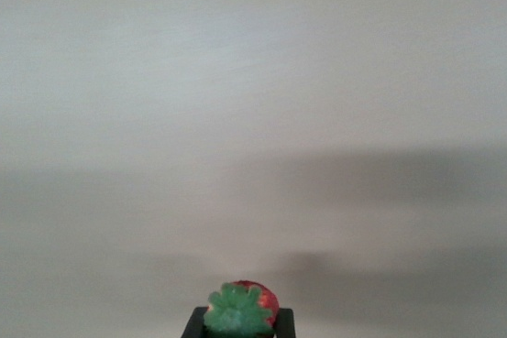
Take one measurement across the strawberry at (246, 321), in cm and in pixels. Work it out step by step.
Physical span: about 2.7 cm
Endpoints: (206, 313), (272, 326)
Span in pixels = sqrt((272 - 206)^2 + (326 - 313)^2) = 67 px
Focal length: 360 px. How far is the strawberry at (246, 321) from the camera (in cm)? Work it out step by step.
Depth = focal length * physical span / span in pixels = 360 * 2.7 / 67 = 14.5 cm
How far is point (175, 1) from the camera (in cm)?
18.8
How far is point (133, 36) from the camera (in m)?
0.195
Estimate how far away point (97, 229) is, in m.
0.225
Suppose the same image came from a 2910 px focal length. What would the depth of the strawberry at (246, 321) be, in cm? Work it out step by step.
Depth = focal length * physical span / span in pixels = 2910 * 2.7 / 67 = 117.3 cm
